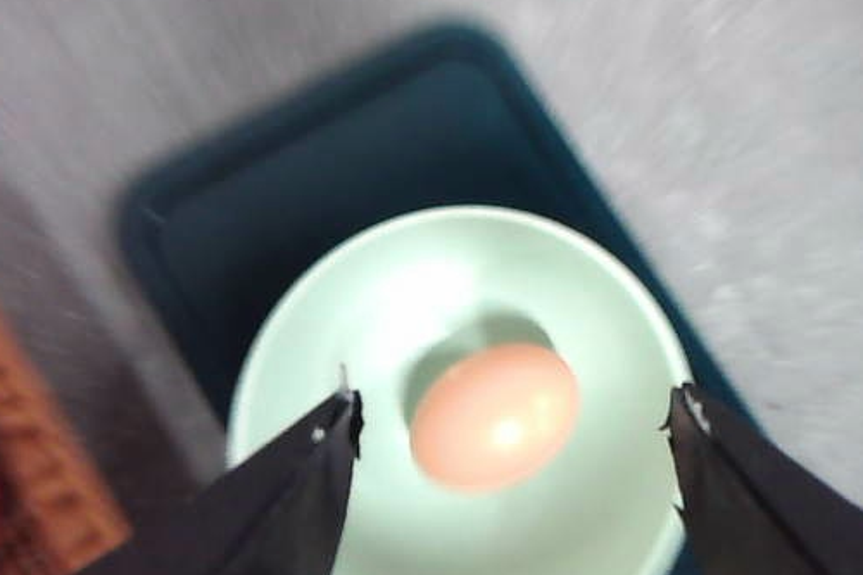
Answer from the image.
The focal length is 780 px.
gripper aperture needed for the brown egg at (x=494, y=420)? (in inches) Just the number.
2.3
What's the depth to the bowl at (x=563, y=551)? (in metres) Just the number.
0.262
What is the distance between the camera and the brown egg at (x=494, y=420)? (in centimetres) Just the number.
26.6
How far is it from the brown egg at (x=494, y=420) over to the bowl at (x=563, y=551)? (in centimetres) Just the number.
4.8
